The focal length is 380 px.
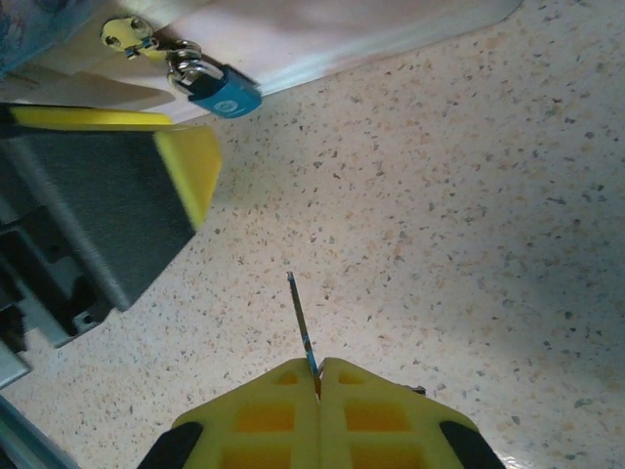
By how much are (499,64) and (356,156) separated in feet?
0.21

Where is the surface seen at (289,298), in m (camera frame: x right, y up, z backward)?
(-0.012, -0.029, -0.184)

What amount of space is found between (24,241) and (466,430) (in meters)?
0.12

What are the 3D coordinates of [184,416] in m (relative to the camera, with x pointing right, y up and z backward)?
(-0.023, -0.031, -0.067)

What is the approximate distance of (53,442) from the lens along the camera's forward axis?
29.8cm

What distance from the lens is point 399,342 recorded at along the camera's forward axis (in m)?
0.15

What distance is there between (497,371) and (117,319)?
0.23 m

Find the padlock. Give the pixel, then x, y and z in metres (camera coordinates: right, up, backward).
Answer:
(225, 93), at (-0.038, 0.062, -0.163)

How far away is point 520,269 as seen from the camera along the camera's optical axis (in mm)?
132

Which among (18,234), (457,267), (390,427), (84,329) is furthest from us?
(457,267)

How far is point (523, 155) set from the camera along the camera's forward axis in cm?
13.3

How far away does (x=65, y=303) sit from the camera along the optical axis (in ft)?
0.39

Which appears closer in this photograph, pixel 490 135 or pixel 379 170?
pixel 490 135

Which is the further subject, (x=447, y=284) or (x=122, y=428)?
(x=122, y=428)

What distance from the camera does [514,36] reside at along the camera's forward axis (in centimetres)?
13.6

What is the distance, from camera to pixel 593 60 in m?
0.12

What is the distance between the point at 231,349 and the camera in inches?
7.95
